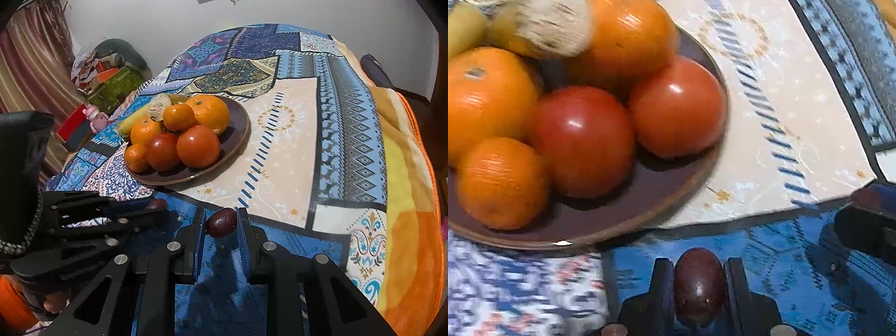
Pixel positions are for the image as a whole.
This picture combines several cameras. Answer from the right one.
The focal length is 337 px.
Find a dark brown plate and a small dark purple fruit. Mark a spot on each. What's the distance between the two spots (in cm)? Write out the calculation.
Dark brown plate: pixel (656, 208), depth ≈ 14.0 cm
Small dark purple fruit: pixel (698, 294), depth ≈ 11.0 cm
Difference across the image ≈ 3.2 cm
Depth difference = 14.0 − 11.0 = 3.0 cm
Straight-line distance = √(difference across the image² + depth difference²) = √(3.2² + 3.0²) = 4.4 cm
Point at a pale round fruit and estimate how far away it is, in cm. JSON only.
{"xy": [560, 19], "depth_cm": 11.4}
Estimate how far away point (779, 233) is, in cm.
16.1
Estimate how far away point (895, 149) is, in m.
0.206
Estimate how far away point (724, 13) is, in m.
0.249
